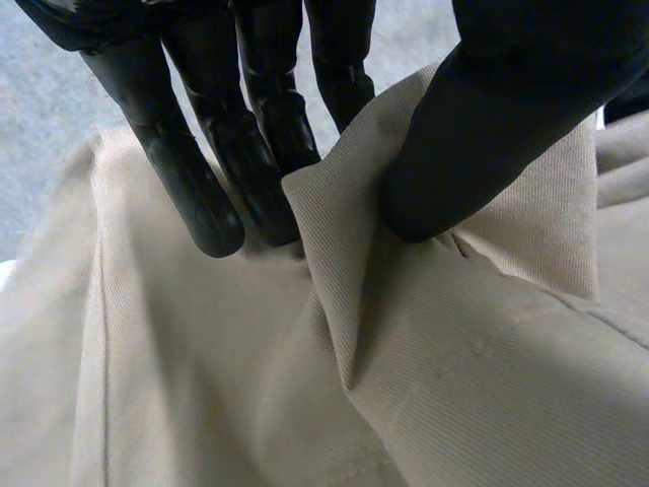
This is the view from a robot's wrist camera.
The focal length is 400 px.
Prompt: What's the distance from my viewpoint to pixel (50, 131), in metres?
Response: Along the camera's viewing axis, pixel (50, 131) is 0.559 m out.

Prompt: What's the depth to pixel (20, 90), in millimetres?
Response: Seen from the camera, pixel (20, 90) lies at a depth of 534 mm.

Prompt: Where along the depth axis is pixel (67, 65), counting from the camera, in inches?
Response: From the lens, pixel (67, 65) is about 21.4 in away.

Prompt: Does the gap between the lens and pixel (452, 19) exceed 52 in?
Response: No.

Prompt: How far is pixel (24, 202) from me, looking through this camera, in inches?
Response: Measured from the camera, pixel (24, 202) is 22.7 in away.

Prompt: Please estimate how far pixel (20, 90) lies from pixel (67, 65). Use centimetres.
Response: In the real scene, pixel (20, 90) and pixel (67, 65) are separated by 6.9 cm, point to point.

